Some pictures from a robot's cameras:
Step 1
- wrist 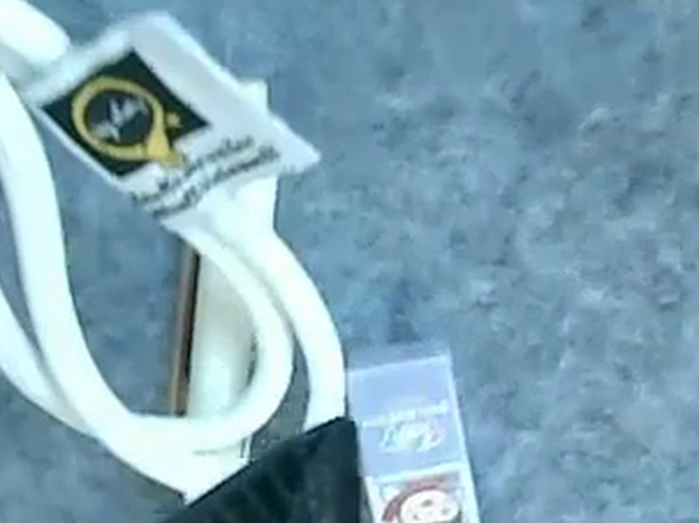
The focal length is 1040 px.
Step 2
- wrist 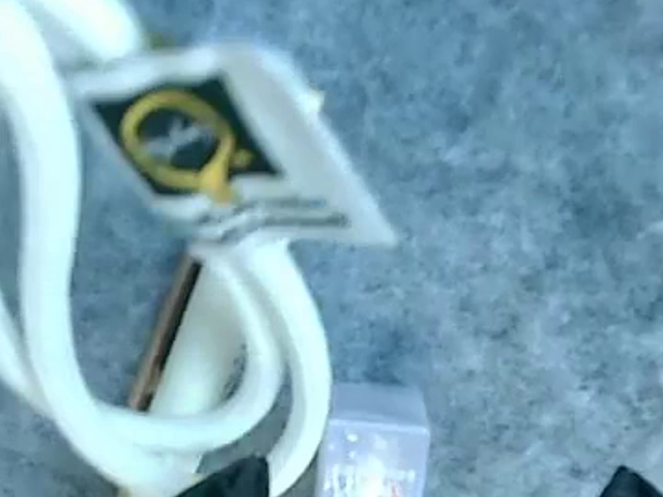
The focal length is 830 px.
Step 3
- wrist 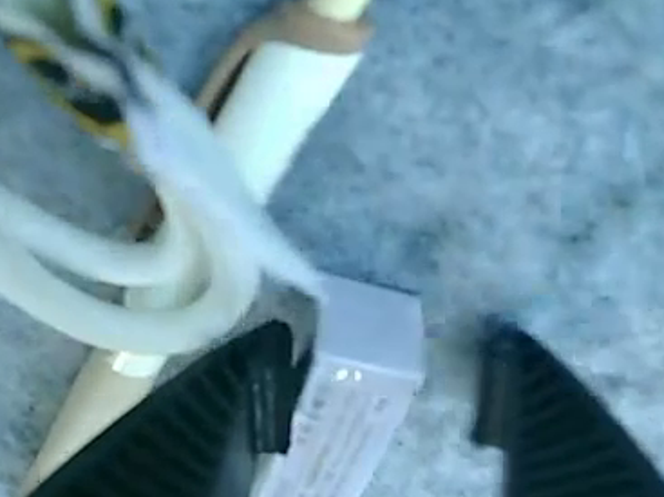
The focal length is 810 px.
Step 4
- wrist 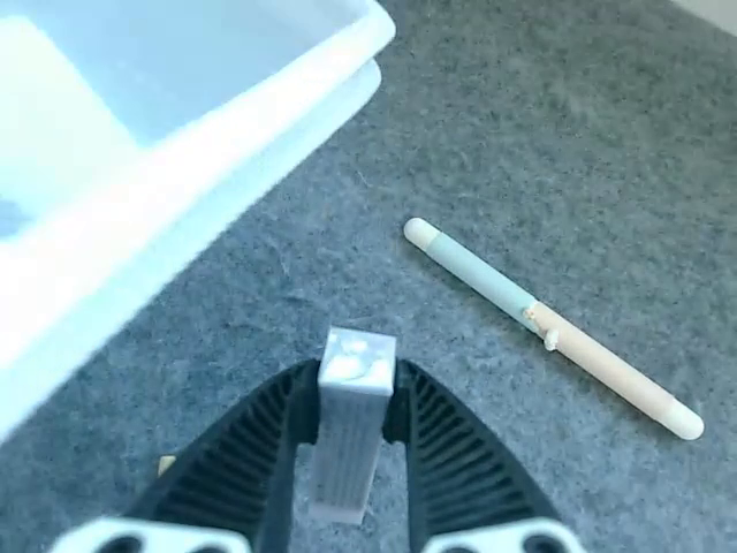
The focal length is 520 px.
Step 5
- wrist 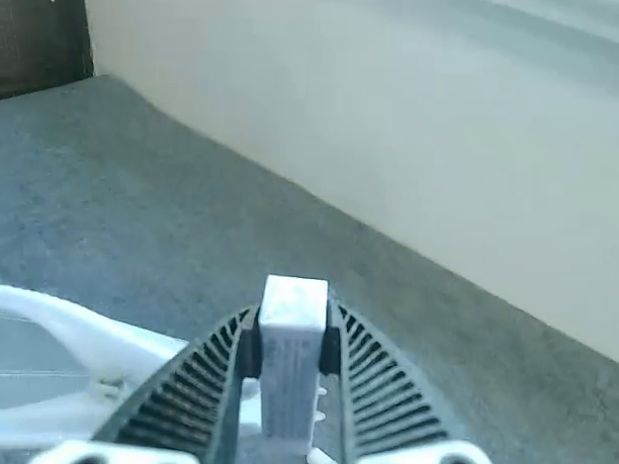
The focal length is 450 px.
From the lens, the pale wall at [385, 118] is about 437 mm away.
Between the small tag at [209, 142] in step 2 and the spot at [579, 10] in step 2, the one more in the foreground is the small tag at [209, 142] in step 2.
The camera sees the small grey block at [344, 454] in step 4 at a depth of 130 mm.
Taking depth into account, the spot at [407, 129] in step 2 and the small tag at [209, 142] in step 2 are 48 mm apart.
